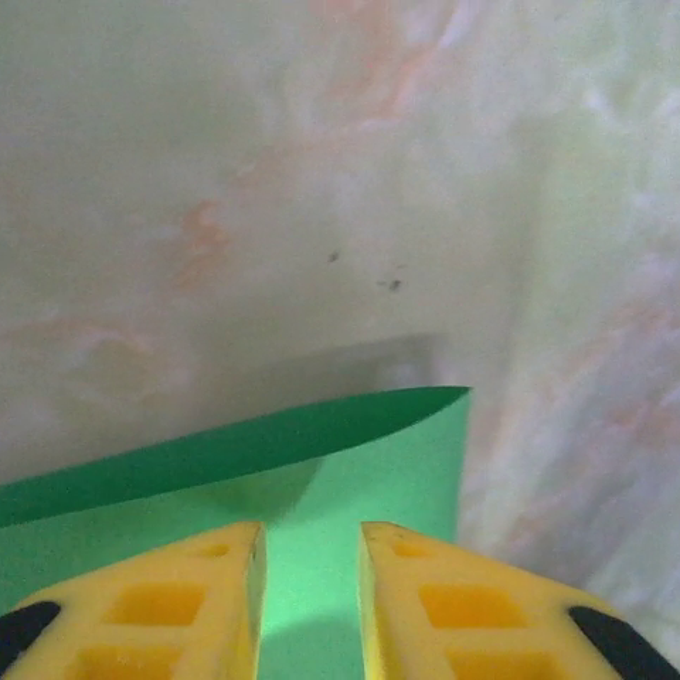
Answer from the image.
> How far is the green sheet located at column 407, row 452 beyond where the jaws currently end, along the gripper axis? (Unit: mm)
It's 21 millimetres.
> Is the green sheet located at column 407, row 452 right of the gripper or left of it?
right
